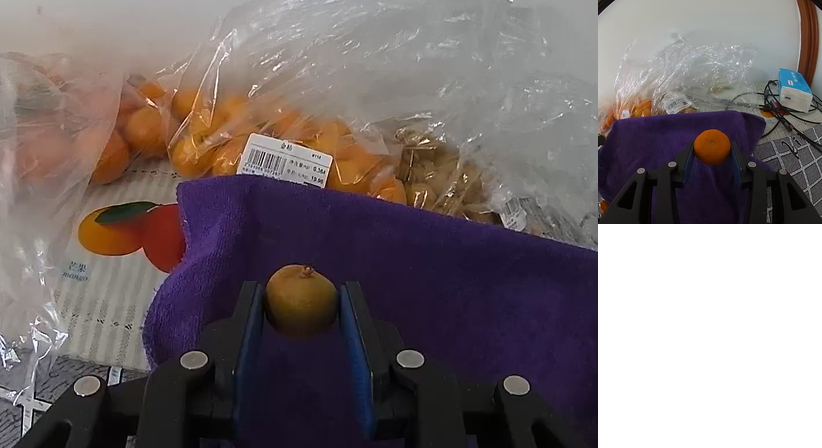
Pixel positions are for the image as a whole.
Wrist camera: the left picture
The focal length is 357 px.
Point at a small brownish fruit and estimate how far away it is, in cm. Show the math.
Position in the image: (301, 301)
Endpoints: (298, 337), (305, 265)
Size in the image = sqrt((305 - 298)**2 + (337 - 265)**2) = 72 px
Actual size ~ 2.4 cm
Depth = focal length * actual size / size in the image = 357 * 2.4 / 72 = 11.9 cm
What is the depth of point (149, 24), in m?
0.248
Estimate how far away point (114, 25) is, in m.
0.245
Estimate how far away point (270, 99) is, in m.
0.234
